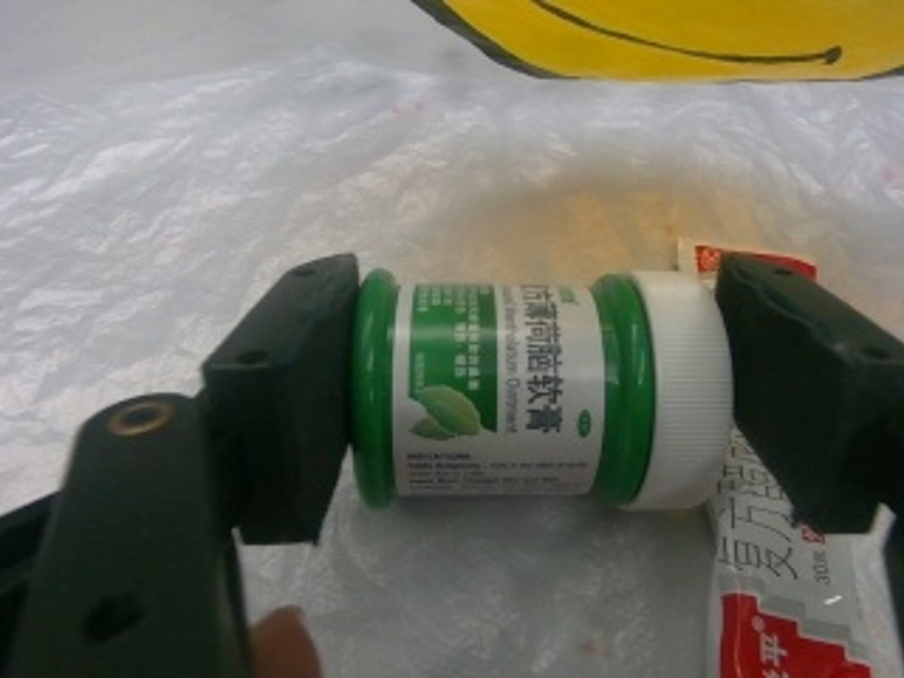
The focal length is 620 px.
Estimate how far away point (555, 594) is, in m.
0.102
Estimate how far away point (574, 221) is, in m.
0.153
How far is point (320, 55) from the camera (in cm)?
18.0
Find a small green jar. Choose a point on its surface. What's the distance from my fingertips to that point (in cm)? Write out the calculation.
Where the fingertips would meet: at (533, 313), depth ≈ 10.8 cm
Small green jar: at (540, 388), depth ≈ 8.0 cm
Forward = object depth - fingertip depth = 8.0 - 10.8 = -2.8 cm
Right of the fingertips ≈ 0.0 cm
Down from the fingertips ≈ 1.1 cm
Distance = sqrt(forward^2 + right^2 + down^2) = sqrt((-2.8)^2 + 0.0^2 + 1.1^2) = 3.0 cm
